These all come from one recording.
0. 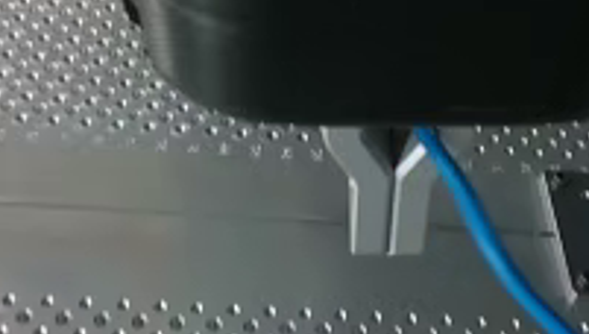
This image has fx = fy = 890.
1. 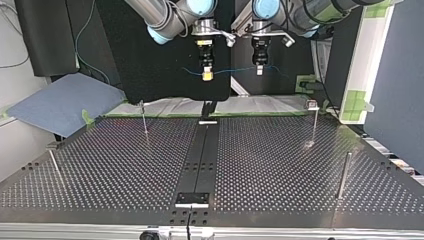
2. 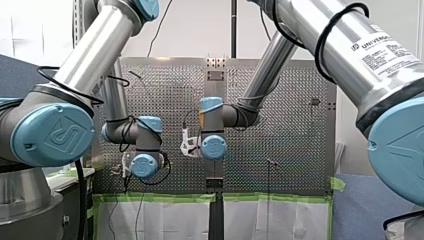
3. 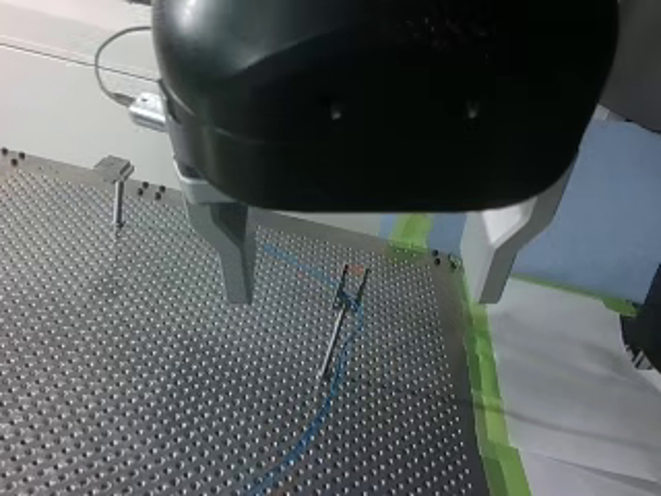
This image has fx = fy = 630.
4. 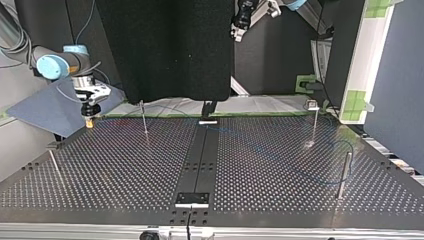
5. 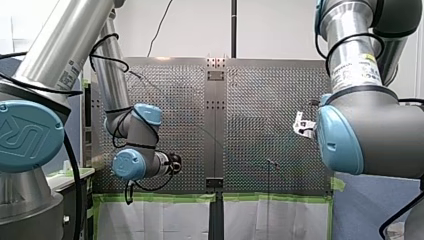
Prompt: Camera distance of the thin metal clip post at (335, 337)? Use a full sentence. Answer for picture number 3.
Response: The estimated depth of the thin metal clip post at (335, 337) from the camera is 75.0cm.

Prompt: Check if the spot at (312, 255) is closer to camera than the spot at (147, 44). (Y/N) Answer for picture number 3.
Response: Y.

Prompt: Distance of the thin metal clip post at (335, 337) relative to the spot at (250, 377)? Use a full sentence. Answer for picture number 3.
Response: The spot at (250, 377) and the thin metal clip post at (335, 337) are 11.3cm apart.

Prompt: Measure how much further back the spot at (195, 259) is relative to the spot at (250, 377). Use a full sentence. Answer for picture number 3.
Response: The spot at (195, 259) sits deeper in the scene than the spot at (250, 377), by 18.7cm.

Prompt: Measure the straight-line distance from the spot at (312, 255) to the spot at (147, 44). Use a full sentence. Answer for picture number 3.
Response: The straight-line distance between the spot at (312, 255) and the spot at (147, 44) is 93.3cm.

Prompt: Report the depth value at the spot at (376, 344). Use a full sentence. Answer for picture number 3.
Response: Seen from the camera, the spot at (376, 344) lies at a depth of 86.6cm.

